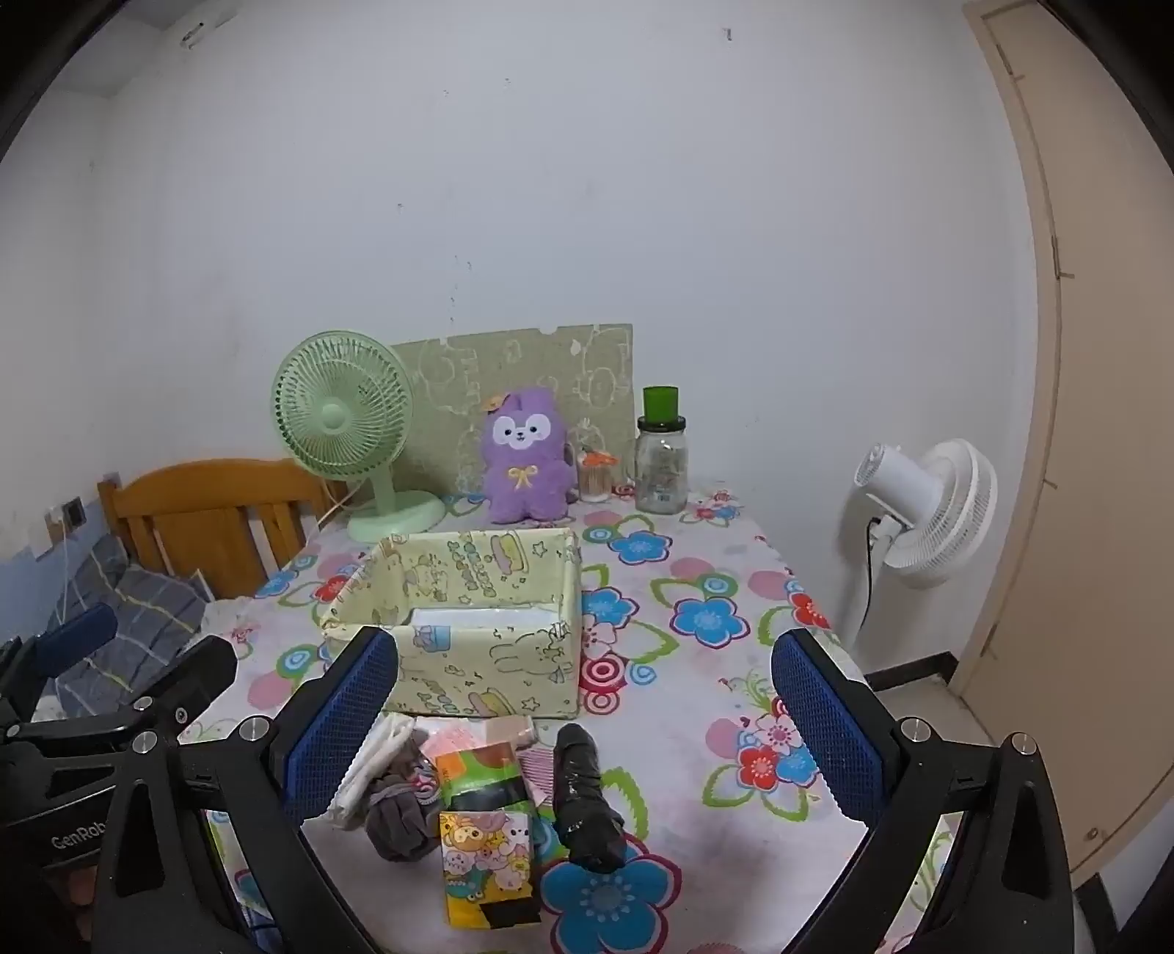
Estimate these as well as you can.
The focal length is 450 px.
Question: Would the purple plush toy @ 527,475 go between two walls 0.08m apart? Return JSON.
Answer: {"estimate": false}

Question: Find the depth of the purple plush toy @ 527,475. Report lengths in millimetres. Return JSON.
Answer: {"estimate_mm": 666}

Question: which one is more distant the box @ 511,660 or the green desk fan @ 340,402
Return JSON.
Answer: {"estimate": "green desk fan"}

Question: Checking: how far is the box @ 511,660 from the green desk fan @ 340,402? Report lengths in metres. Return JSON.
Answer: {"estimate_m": 0.427}

